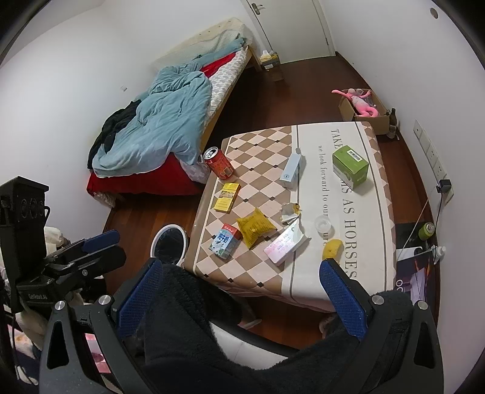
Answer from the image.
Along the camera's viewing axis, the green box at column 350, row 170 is 38 centimetres out.
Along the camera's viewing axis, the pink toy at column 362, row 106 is 86 centimetres out.
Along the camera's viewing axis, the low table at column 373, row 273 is 32 centimetres out.
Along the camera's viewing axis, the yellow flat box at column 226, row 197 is 58 centimetres out.
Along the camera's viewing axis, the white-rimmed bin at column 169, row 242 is 95 centimetres out.
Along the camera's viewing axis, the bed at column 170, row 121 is 91 centimetres out.
